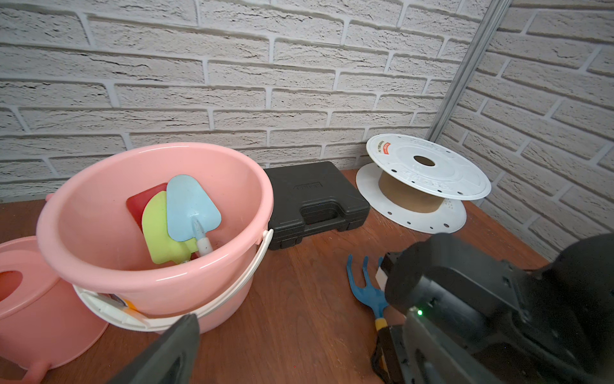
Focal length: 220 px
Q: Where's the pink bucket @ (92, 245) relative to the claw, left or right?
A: left
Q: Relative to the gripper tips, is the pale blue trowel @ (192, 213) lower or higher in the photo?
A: Higher
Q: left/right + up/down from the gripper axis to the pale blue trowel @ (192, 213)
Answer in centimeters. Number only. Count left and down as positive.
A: 16.2, 7.6
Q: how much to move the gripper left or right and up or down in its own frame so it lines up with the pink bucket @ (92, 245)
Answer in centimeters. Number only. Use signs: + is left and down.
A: 22.4, 5.8
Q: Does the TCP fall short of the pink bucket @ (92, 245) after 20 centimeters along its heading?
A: Nope
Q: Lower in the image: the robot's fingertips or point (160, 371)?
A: Point (160, 371)
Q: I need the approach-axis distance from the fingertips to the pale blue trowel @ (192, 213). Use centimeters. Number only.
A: 21.2
